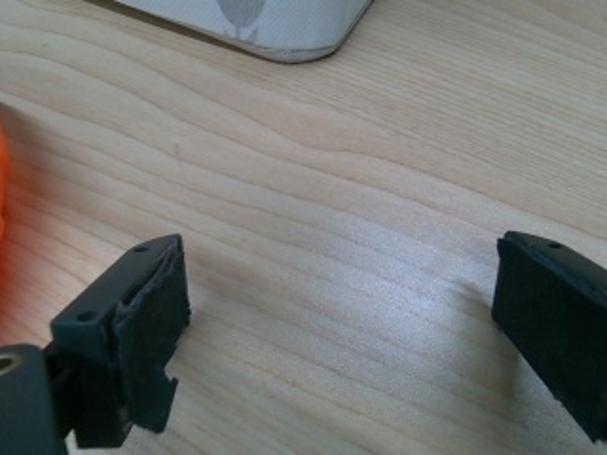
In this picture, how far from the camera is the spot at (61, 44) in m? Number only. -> 0.152
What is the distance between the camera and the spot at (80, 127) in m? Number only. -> 0.132
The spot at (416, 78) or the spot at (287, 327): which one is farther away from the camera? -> spot at (416, 78)
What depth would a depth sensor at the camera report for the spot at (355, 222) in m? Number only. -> 0.115
